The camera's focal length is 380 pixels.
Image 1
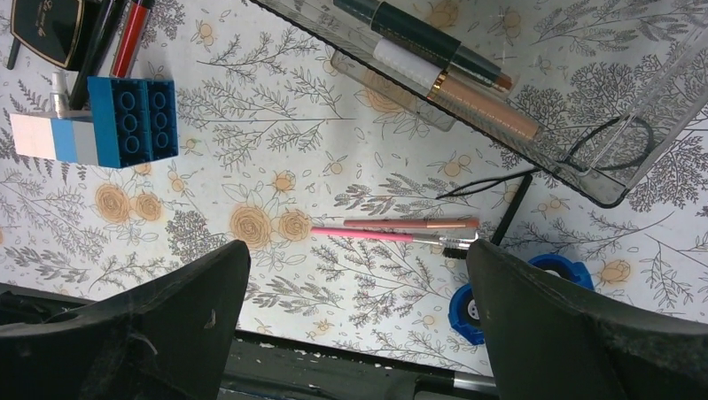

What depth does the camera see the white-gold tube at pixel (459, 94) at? The white-gold tube at pixel (459, 94) is at a depth of 21.1 cm.
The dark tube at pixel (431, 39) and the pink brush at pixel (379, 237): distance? The distance of the dark tube at pixel (431, 39) from the pink brush at pixel (379, 237) is about 15.7 cm.
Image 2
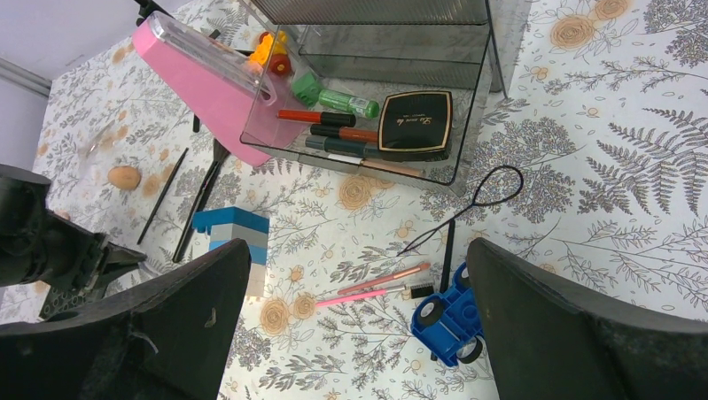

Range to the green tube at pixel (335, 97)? The green tube at pixel (335, 97) lies at roughly 40.1 cm from the camera.
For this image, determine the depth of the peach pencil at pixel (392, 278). In this image, the depth of the peach pencil at pixel (392, 278) is roughly 39.0 cm.
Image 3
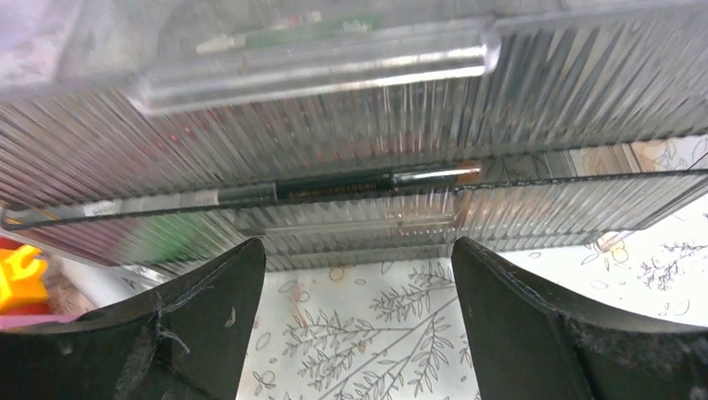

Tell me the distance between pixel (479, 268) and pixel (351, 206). The real-world distance between pixel (479, 268) and pixel (351, 206) is approximately 4.4 cm.
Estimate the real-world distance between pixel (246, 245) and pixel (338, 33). The Euclidean distance from pixel (246, 245) to pixel (338, 33) measures 8.3 cm.
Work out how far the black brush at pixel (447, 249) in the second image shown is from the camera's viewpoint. Looking through the camera, the black brush at pixel (447, 249) in the second image shown is about 37.4 cm away.
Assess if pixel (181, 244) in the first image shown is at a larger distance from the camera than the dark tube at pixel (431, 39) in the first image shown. yes
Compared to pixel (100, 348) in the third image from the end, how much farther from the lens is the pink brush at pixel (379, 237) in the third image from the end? Along the optical axis, the pink brush at pixel (379, 237) in the third image from the end is offset behind pixel (100, 348) in the third image from the end by 24.1 cm.
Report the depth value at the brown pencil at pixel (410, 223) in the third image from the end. From the lens, the brown pencil at pixel (410, 223) in the third image from the end is about 29.8 cm away.
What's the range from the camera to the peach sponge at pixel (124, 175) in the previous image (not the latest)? Looking through the camera, the peach sponge at pixel (124, 175) in the previous image (not the latest) is about 60.4 cm away.
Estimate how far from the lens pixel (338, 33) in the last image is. The distance from the camera to pixel (338, 33) in the last image is 7.4 cm.
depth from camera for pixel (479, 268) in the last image From where the picture was taken, pixel (479, 268) in the last image is about 11.6 cm away.
